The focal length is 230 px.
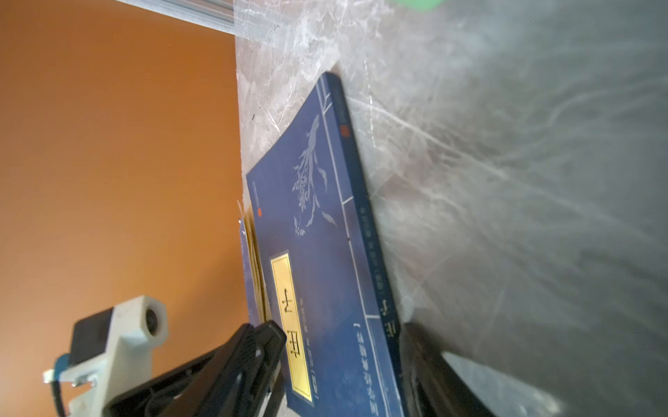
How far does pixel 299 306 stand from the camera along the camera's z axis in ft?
0.537

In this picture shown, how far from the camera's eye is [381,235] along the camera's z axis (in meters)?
0.108

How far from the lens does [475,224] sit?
72 millimetres

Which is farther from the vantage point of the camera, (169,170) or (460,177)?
(169,170)

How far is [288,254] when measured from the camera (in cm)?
17.4

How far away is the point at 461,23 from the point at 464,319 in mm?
88

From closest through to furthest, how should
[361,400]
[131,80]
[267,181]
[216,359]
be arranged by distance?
[216,359]
[361,400]
[267,181]
[131,80]

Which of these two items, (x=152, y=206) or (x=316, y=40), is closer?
(x=316, y=40)

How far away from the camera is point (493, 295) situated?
0.225 ft

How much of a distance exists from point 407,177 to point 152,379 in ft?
0.484

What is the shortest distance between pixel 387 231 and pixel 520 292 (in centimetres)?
5.0

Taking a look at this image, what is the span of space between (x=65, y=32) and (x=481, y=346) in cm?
57.8

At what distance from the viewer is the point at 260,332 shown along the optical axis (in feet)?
0.440

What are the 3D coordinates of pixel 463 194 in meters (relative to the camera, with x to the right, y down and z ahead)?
(0.044, -0.002, 0.075)

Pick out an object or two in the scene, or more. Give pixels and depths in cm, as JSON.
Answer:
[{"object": "navy book", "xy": [317, 216], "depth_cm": 13.8}]

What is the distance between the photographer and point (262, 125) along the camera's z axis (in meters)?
0.271

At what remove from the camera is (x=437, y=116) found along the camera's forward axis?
0.082m

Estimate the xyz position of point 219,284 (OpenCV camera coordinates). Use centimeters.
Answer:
(-18.4, 13.4, 40.7)
